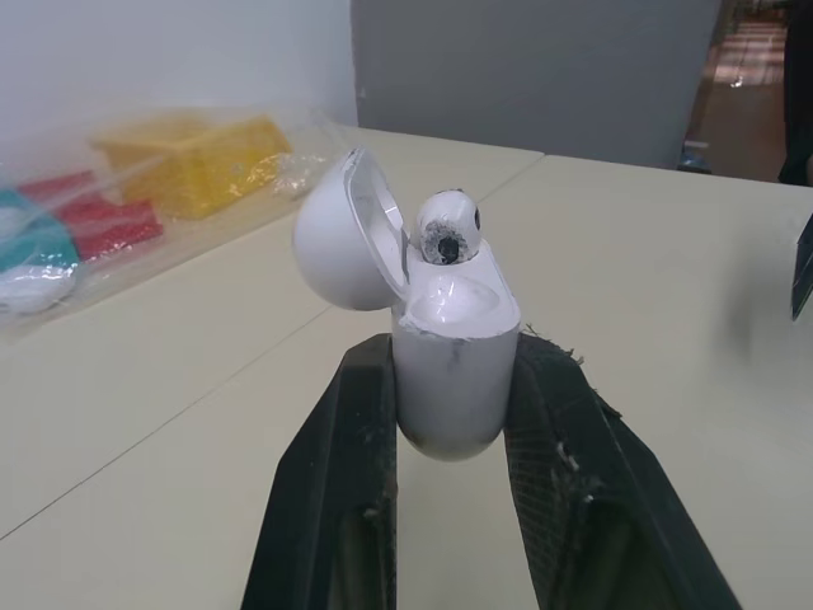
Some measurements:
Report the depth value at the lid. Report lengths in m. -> 0.07
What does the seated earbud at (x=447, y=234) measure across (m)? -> 0.01
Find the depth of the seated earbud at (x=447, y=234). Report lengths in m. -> 0.08
